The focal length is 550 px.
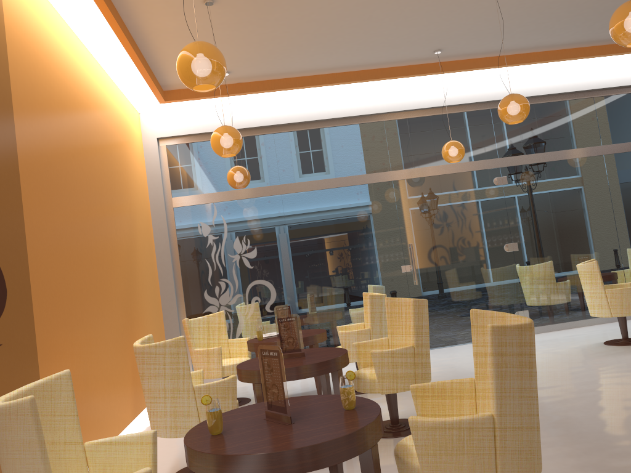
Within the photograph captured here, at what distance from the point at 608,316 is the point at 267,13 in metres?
5.08

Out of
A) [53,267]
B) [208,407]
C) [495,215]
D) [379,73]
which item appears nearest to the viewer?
[208,407]

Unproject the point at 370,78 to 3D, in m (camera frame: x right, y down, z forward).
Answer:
(0.76, -2.18, 7.55)

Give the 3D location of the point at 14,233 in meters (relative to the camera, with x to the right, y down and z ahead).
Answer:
(-1.88, -0.02, 3.42)

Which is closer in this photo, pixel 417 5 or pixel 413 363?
pixel 413 363

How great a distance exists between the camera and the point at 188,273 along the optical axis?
7671 millimetres

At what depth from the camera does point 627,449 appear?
330cm

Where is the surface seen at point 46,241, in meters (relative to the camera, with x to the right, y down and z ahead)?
(-1.92, 0.03, 3.90)

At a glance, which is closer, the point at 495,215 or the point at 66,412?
the point at 66,412

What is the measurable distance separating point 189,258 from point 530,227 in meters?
5.00

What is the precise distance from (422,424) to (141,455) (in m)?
1.31

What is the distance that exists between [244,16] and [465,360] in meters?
4.71

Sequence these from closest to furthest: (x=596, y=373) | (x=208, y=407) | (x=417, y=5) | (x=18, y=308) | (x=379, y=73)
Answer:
(x=208, y=407) → (x=18, y=308) → (x=596, y=373) → (x=417, y=5) → (x=379, y=73)

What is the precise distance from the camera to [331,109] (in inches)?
312

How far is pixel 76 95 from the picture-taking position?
197 inches

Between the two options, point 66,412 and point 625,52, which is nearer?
point 66,412

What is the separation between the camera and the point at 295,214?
7851mm

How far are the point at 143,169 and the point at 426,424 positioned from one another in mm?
6249

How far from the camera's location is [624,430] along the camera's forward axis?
11.9ft

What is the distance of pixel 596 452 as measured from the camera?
331 centimetres

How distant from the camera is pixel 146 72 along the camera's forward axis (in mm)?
6279

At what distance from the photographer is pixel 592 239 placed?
26.8 ft

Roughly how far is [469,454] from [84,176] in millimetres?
4124
